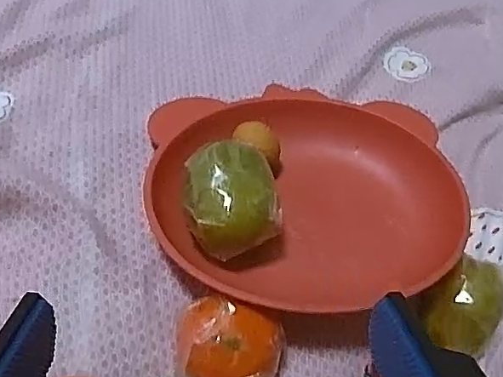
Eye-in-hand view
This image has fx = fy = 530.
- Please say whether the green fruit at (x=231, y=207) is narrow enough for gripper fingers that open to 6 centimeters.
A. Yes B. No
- A
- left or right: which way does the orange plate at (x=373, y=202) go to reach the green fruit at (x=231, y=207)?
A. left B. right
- A
